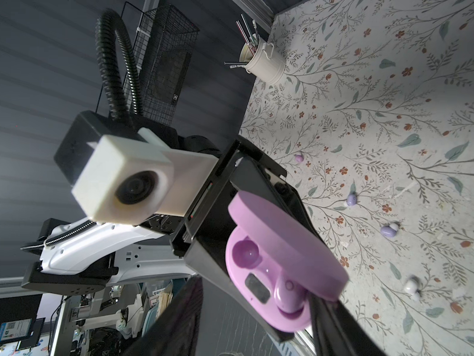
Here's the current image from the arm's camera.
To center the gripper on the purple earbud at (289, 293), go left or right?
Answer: right
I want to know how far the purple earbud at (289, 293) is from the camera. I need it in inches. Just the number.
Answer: 3.4
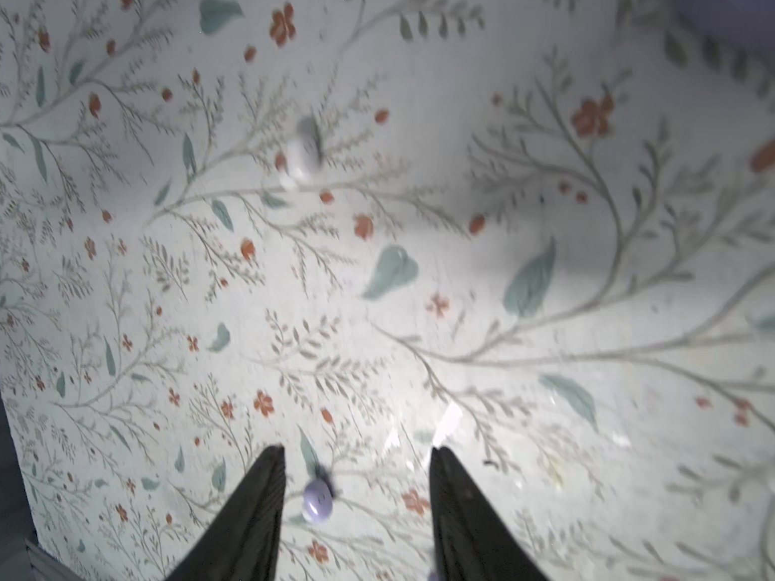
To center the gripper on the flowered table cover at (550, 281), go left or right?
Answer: right
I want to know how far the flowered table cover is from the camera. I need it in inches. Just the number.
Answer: 5.2
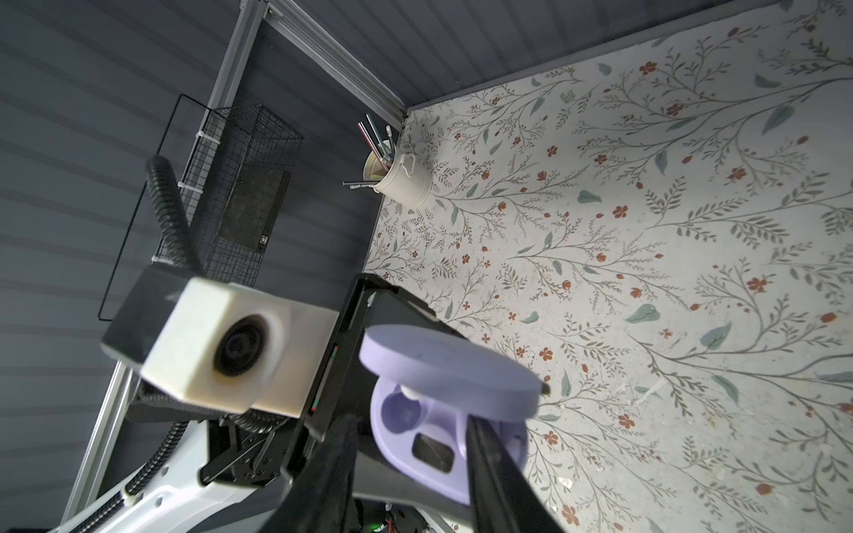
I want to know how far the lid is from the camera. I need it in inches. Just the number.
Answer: 3.3
